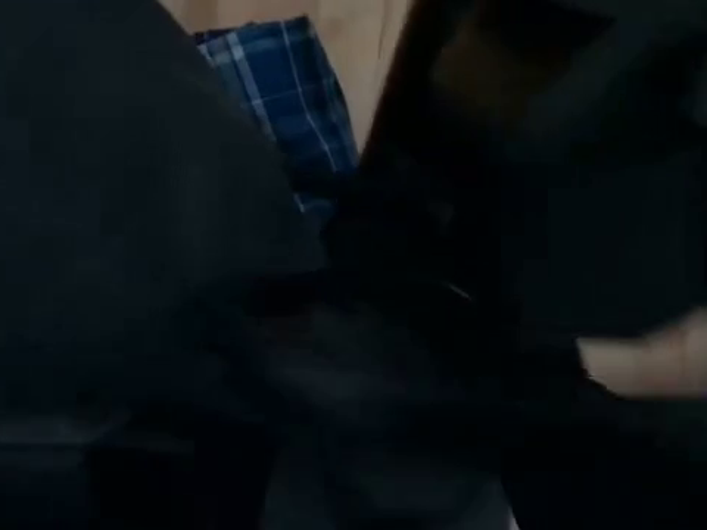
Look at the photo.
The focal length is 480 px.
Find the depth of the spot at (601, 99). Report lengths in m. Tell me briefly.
Depth: 0.087 meters.
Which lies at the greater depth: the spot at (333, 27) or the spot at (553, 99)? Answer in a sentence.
That would be the spot at (333, 27).
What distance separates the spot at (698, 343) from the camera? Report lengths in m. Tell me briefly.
Around 0.392 meters.
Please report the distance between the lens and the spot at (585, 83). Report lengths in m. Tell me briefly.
Roughly 0.085 meters from the viewpoint.
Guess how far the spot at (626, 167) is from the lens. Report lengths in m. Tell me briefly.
0.095 meters.
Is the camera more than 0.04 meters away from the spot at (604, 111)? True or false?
true
